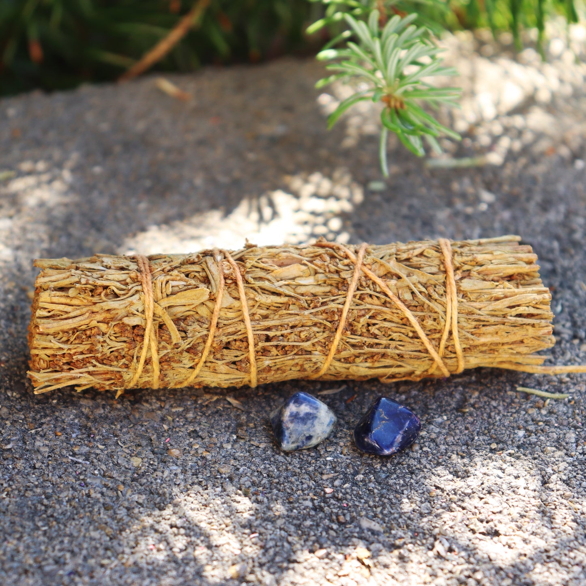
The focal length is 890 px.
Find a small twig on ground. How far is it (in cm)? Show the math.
Position in the image: (456, 163)
Endpoints: (425, 164), (487, 161)
Span in pixels = √((487 − 425)² + (164 − 161)²) = 62 px
Physical span ≈ 2.4 cm
Depth = focal length × physical span ÷ span in pixels = 890 × 2.4 ÷ 62 = 34.5 cm
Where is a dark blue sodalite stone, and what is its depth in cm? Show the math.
Position in the image: (386, 428)
Endpoints: (354, 441), (417, 417)
Span in pixels = √((417 − 354)² + (441 − 417)²) = 67 px
Physical span ≈ 1.9 cm
Depth = focal length × physical span ÷ span in pixels = 890 × 1.9 ÷ 67 = 25.2 cm
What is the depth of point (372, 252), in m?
0.258
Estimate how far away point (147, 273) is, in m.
0.248
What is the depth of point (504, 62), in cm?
38.9
